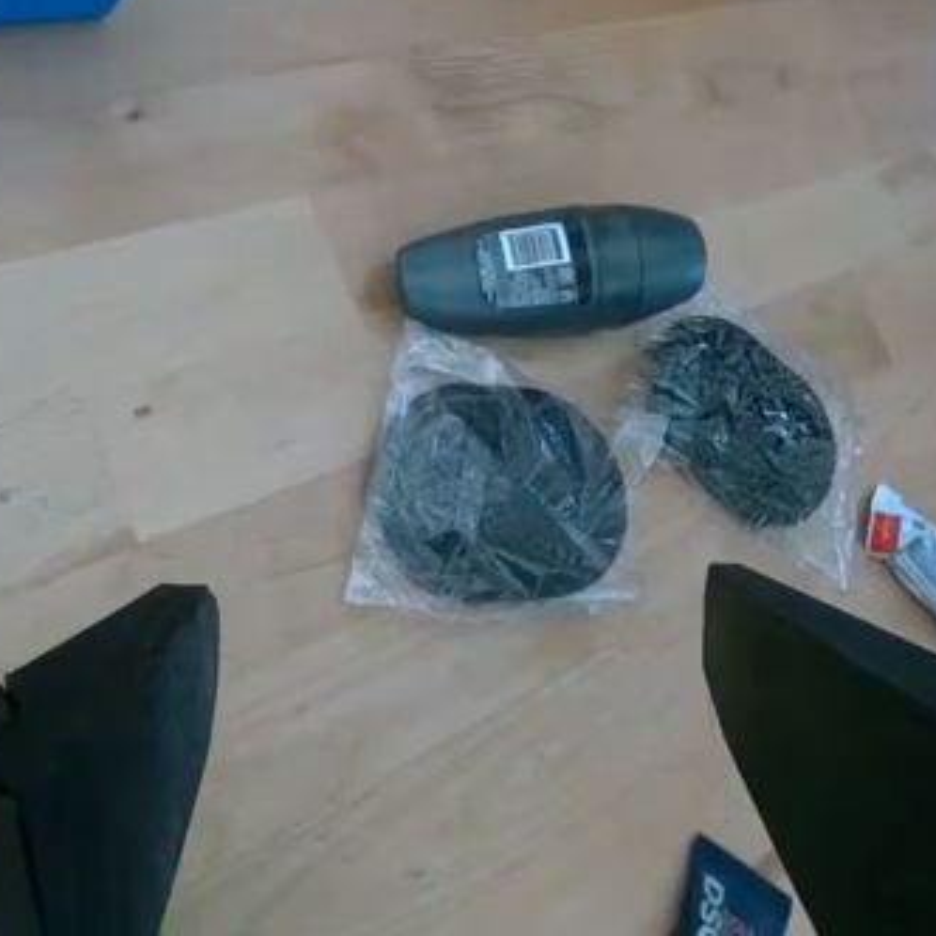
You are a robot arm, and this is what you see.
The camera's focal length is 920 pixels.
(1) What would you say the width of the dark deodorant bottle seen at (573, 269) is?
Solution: 4.2 centimetres.
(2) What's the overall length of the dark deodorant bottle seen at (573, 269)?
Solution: 11.2 centimetres.
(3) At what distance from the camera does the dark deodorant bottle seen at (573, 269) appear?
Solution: 31.3 centimetres.
